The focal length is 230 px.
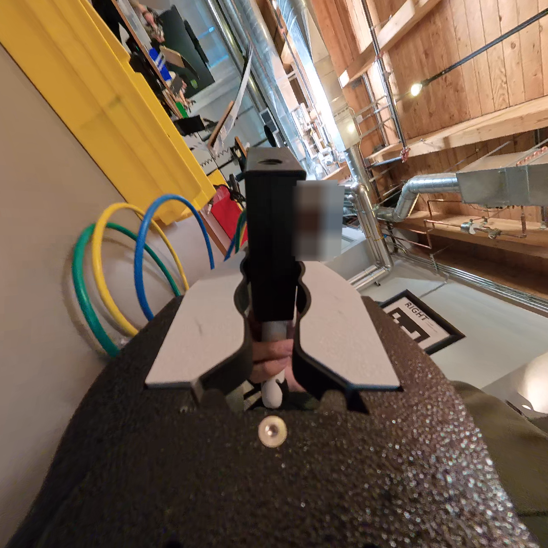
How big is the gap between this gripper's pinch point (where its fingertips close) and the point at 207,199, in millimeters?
432

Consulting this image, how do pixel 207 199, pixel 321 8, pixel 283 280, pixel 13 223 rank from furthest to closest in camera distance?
pixel 321 8 → pixel 207 199 → pixel 13 223 → pixel 283 280

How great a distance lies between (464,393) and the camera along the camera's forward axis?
31.5 centimetres

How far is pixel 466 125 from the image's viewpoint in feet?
7.88

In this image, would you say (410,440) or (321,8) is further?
(321,8)

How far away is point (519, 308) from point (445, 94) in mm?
2549

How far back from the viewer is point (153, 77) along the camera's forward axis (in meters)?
2.94

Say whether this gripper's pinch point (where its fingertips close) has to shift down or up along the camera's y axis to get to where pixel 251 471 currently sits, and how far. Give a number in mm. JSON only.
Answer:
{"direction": "down", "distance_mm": 48}

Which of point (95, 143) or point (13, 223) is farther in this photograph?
point (95, 143)

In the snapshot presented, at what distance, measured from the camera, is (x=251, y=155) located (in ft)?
0.34

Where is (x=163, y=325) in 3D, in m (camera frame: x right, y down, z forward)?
(-0.038, 0.018, 0.079)

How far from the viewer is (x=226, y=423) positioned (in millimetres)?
50

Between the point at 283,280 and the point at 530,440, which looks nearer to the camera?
the point at 283,280

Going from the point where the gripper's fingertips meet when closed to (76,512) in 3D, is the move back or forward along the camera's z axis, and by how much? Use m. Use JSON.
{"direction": "back", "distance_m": 0.104}

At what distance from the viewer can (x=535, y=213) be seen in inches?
96.78

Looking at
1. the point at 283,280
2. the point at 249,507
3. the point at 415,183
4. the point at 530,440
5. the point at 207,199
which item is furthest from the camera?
the point at 415,183

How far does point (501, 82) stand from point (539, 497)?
129.63 inches

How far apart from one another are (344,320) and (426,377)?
0.03 meters

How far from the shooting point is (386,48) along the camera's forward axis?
2673mm

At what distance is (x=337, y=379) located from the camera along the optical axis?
6.4 centimetres

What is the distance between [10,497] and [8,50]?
0.43 metres

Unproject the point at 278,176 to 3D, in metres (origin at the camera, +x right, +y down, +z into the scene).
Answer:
(0.002, -0.039, 0.092)

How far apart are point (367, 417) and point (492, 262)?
14.183 ft

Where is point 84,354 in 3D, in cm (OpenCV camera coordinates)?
(-12.5, 5.3, 15.2)

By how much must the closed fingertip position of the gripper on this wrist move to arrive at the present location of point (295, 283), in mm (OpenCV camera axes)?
(12, 15, -25)

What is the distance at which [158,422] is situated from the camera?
53mm

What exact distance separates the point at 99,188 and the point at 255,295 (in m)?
0.28
